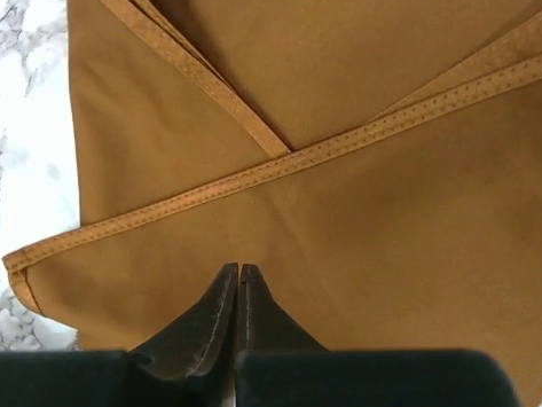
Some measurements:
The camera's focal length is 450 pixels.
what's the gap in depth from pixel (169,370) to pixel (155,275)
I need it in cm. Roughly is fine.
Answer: Just about 15 centimeters.
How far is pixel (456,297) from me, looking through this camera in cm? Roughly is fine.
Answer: It's about 19 centimeters away.
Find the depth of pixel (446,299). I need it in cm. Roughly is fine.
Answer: Roughly 19 centimeters.
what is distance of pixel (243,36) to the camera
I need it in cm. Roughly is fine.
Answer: Somewhere near 18 centimeters.
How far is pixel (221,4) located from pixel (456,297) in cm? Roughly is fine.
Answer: About 15 centimeters.
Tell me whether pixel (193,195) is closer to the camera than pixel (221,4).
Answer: no
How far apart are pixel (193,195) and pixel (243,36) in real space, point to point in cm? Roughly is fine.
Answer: Estimated: 7 centimeters.
